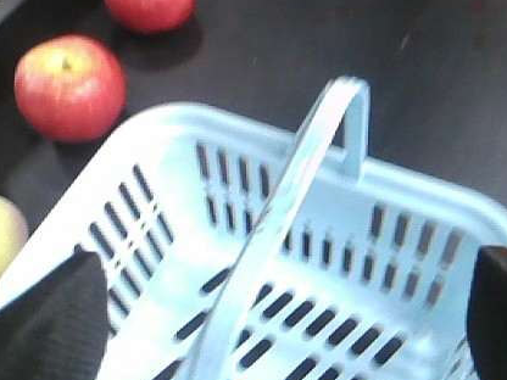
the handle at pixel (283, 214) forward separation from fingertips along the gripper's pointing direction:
119 mm.
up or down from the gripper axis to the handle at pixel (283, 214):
Down.
